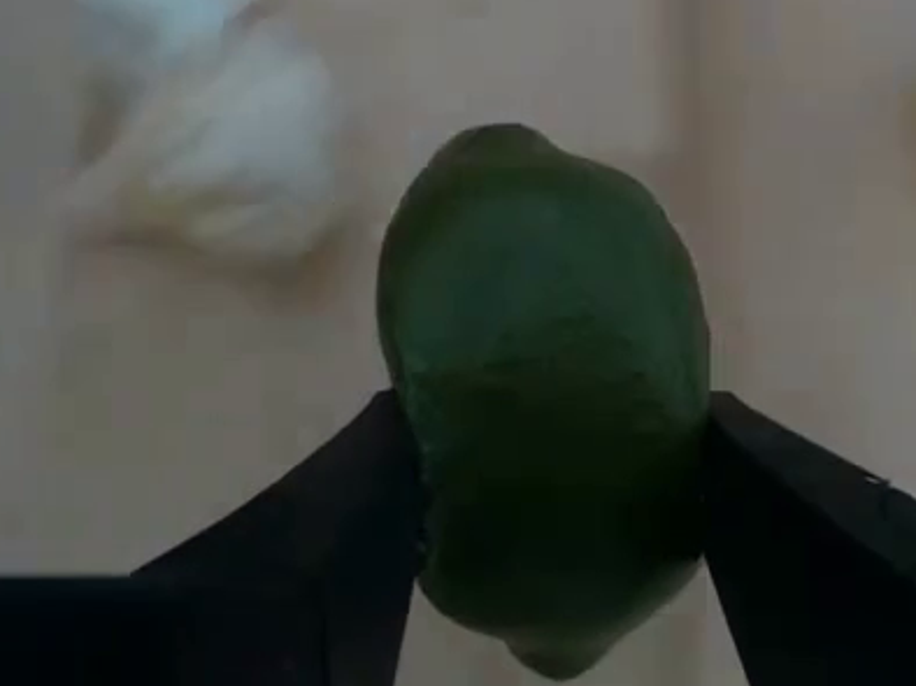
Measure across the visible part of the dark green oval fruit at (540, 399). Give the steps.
Physical span ≈ 3.7 cm
Opposite edges: (411, 421), (707, 372)
Span in pixels = sqrt((707 - 411)^2 + (421 - 372)^2) = 300 px
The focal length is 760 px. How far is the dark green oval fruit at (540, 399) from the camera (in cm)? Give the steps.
Depth = focal length * physical span / span in pixels = 760 * 3.7 / 300 = 9.4 cm
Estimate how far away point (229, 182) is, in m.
0.16
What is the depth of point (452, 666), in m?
0.16
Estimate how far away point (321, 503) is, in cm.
7.0
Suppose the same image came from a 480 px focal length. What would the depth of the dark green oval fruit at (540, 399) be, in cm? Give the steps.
Depth = focal length * physical span / span in pixels = 480 * 3.7 / 300 = 5.9 cm
